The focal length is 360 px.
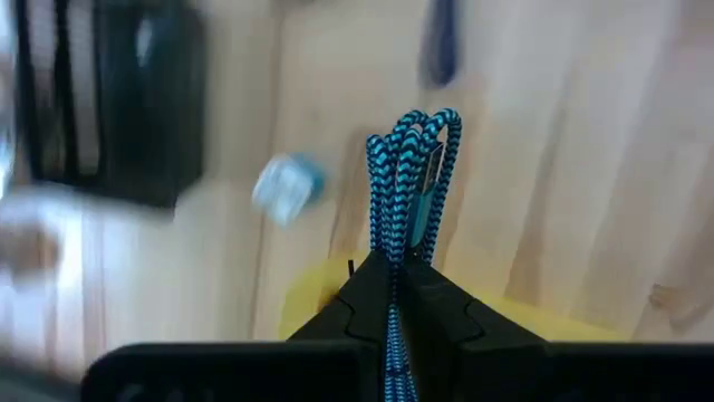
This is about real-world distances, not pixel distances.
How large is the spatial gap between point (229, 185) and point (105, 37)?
14.3 cm

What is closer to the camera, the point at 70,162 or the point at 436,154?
the point at 436,154

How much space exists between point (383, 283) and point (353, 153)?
185mm

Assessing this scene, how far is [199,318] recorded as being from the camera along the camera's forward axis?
1.008ft

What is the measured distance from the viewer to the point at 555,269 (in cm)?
25.1

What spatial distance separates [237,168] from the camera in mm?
276

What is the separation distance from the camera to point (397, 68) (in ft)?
0.80

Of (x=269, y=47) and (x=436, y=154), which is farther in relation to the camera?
(x=269, y=47)

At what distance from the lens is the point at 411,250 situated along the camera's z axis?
4.14 inches

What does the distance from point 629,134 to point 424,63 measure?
0.14 m

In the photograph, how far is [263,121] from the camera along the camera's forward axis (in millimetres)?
265

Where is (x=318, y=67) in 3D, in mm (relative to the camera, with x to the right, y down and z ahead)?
(-29, -95, 251)

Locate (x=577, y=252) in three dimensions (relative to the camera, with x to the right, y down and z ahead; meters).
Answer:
(0.149, 0.033, 0.246)

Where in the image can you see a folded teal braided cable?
(407, 168)

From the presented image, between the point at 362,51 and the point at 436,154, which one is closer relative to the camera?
the point at 436,154

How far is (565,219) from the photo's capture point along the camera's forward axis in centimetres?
24.3

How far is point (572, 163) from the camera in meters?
0.23

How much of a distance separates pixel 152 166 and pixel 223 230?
0.08 metres
